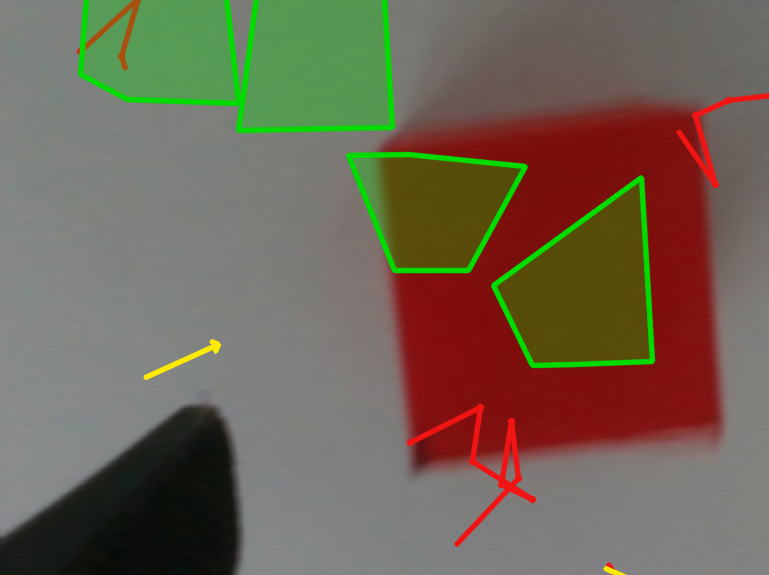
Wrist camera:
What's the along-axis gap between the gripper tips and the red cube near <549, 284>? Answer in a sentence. The approach-axis offset between the TCP and the red cube near <549, 284> is 4.2 cm.
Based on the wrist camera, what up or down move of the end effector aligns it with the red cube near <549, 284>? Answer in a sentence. In the gripper's frame, the red cube near <549, 284>'s up/down displacement from the approach line is 0.7 cm up.
